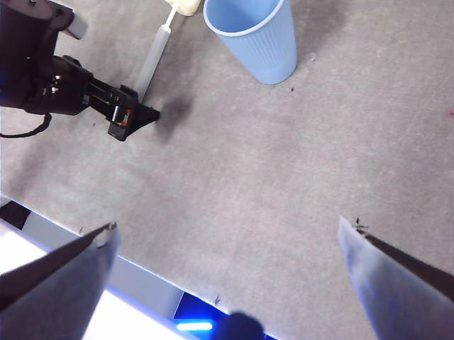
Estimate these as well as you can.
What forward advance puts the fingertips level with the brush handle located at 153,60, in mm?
about 369 mm
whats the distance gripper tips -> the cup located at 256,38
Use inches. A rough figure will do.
about 8 in
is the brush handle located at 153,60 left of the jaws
yes
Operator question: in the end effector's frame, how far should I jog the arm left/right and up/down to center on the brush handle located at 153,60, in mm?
left by 112 mm, up by 51 mm
